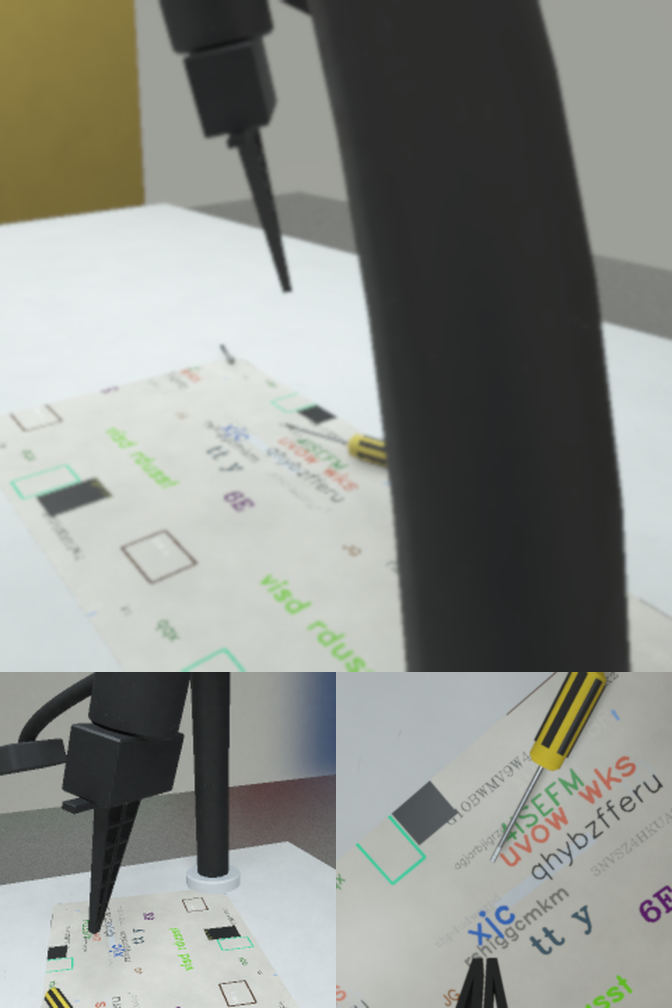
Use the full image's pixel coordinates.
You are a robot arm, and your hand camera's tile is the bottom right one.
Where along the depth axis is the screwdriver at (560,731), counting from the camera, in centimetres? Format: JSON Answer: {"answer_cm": 23.9}
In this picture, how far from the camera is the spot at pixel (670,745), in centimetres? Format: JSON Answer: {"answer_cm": 25.3}
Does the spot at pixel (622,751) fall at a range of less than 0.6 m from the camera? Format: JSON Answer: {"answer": true}
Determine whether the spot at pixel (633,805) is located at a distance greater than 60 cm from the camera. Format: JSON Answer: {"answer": false}
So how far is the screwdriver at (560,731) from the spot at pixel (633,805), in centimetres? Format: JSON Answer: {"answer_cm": 6.2}
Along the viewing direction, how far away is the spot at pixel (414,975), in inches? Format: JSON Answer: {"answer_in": 11.8}
